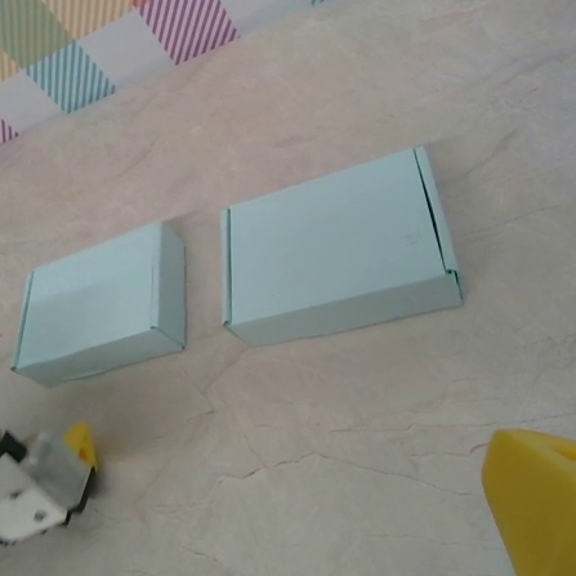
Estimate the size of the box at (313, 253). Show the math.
Physical size ≈ 15.2 cm
Endpoints: (223, 273), (446, 225)
Apparent size = sqrt((446 - 223)^2 + (273 - 225)^2) = 228 px
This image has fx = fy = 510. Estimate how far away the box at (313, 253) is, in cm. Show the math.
Distance from the camera = focal length * physical size / apparent size = 510 * 15.2 / 228 = 34.0 cm
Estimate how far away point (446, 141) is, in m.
0.383
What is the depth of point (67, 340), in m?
0.416
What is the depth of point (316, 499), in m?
0.309
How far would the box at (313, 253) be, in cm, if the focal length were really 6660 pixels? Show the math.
Distance from the camera = focal length * physical size / apparent size = 6660 * 15.2 / 228 = 444.0 cm
